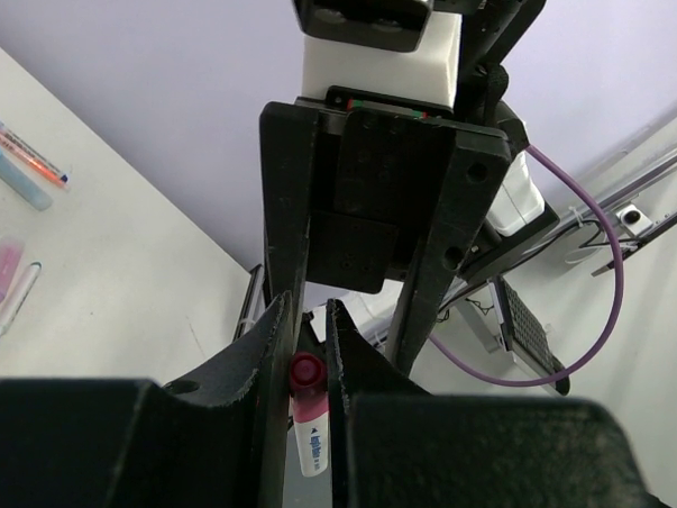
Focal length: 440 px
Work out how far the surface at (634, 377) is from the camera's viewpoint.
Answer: 1.205 metres.
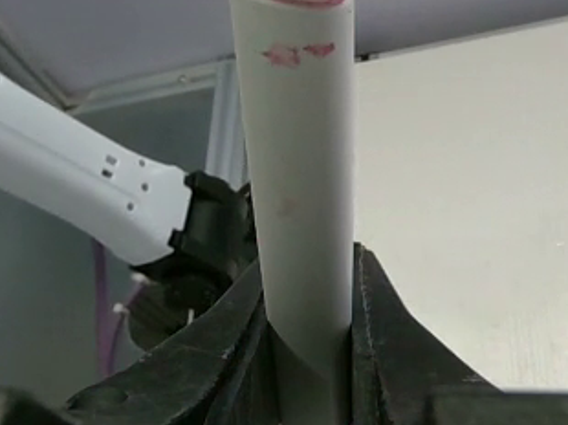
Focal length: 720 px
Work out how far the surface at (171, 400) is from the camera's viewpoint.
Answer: 0.077 metres.
